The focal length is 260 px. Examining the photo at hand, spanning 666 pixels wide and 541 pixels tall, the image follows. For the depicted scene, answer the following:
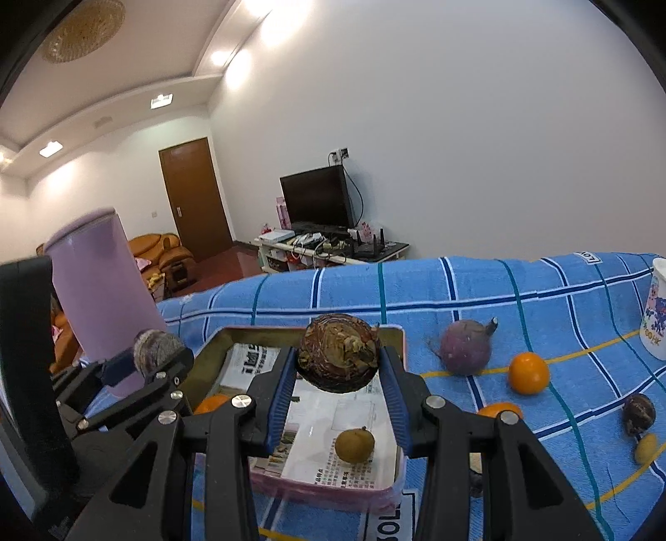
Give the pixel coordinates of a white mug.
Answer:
[658,316]

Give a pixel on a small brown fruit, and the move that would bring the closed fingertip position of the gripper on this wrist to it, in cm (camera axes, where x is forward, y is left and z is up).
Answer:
(354, 445), offset (1.7, -1.1, -6.9)

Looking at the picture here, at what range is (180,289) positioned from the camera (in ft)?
9.001

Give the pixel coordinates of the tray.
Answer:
(398, 470)

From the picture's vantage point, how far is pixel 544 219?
32.90 inches

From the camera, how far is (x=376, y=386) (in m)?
0.220

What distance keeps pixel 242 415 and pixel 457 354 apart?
18.4 centimetres

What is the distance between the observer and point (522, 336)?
0.215 metres

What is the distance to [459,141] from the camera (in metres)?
1.005

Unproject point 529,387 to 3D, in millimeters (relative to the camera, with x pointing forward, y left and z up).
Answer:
(155, -161, -83)

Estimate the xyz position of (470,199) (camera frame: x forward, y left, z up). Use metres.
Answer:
(1.107, -0.677, 0.440)

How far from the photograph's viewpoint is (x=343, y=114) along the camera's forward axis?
144.4cm

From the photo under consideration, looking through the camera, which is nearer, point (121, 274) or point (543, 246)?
point (121, 274)

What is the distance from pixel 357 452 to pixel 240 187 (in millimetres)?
3644

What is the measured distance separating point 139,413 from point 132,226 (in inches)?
170.68

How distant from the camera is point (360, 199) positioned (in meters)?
1.686

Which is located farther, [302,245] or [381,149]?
[302,245]

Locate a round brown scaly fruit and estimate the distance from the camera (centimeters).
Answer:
(339, 358), 10.8 centimeters

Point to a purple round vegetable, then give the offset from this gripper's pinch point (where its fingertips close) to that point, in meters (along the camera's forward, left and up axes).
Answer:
(466, 352), offset (0.061, -0.109, -0.018)

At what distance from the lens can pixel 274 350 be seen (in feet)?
0.886

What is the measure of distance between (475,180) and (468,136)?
0.749 ft

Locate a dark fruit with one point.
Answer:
(639, 414)

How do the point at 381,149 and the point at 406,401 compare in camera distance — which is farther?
the point at 381,149
